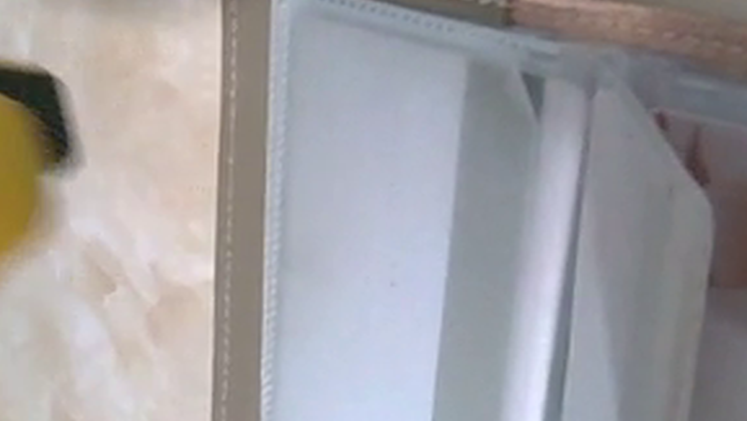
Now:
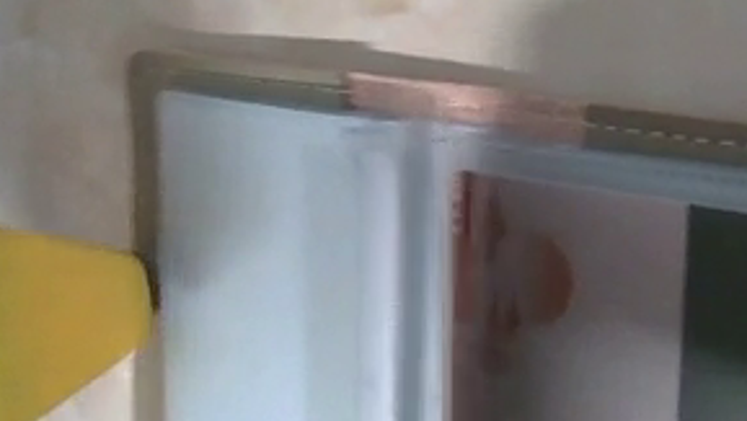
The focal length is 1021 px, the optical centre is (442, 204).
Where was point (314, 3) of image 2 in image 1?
out of view
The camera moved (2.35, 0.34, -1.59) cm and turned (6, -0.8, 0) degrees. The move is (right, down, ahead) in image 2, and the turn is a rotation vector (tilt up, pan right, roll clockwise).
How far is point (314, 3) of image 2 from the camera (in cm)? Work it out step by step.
Match in image 1: out of view, so can't triangulate
Depth by eye ≈ 16.3 cm
